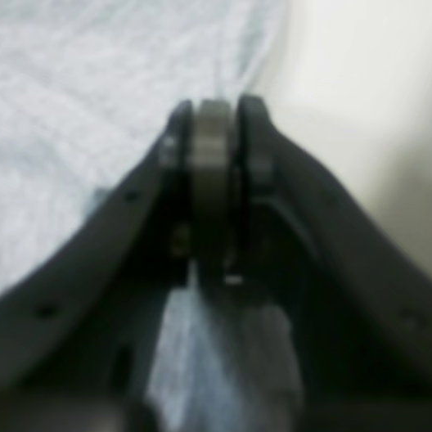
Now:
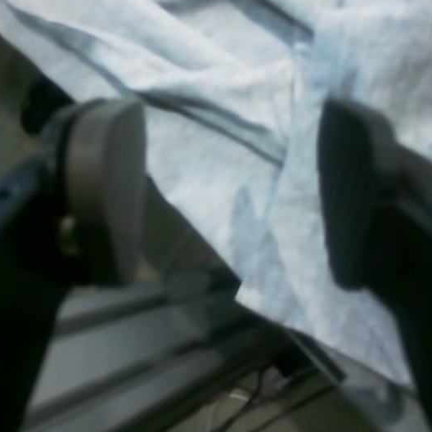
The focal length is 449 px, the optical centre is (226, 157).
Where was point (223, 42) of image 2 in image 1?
out of view
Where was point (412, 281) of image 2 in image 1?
on the gripper
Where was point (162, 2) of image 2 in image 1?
out of view
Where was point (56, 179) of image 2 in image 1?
on the gripper
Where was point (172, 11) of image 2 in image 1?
out of view
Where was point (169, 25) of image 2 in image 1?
out of view
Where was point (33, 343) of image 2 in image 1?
on the gripper
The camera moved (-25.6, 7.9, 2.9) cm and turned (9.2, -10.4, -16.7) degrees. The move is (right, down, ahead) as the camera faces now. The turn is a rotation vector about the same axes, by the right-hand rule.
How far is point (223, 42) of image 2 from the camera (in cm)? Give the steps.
Same point in image 1: out of view, so can't triangulate
Depth ≈ 22.1 cm
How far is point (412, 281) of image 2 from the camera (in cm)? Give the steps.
Same point in image 1: it moves with the camera, so can't triangulate
Depth ≈ 7.5 cm
